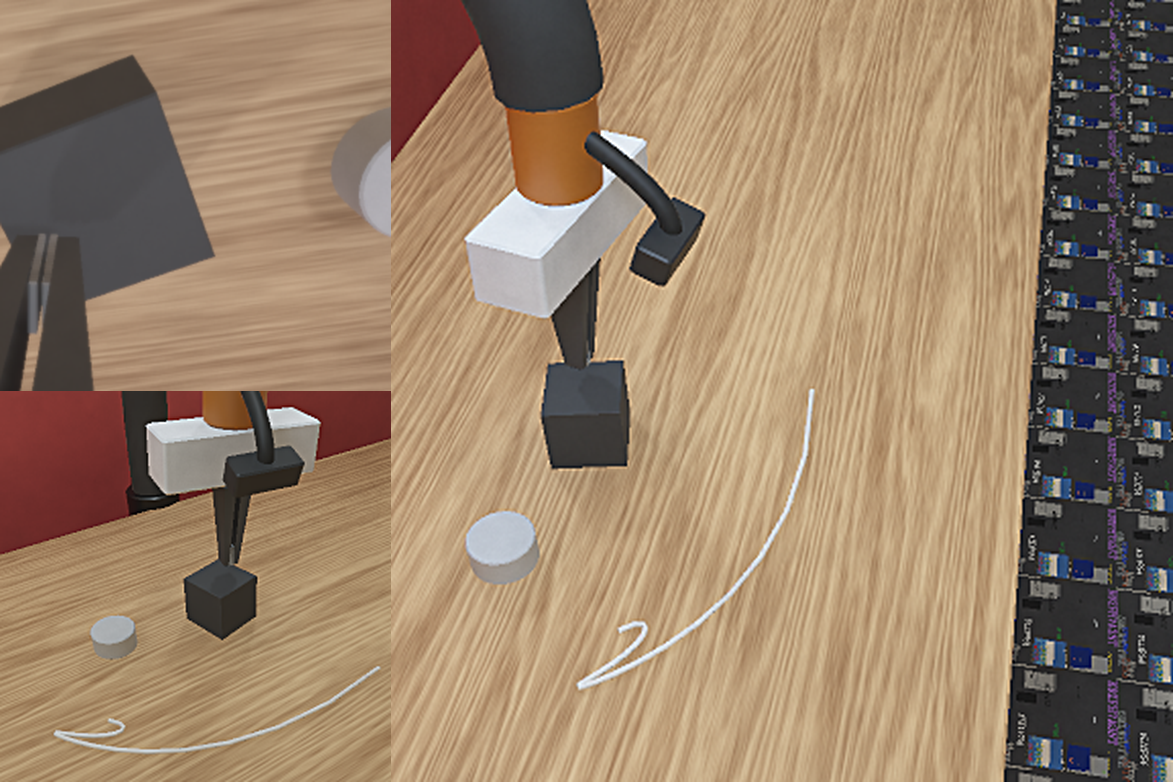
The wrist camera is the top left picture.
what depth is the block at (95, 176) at approx. 13.6 cm
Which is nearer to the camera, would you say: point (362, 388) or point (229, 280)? point (229, 280)
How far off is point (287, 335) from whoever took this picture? approx. 25.4 cm
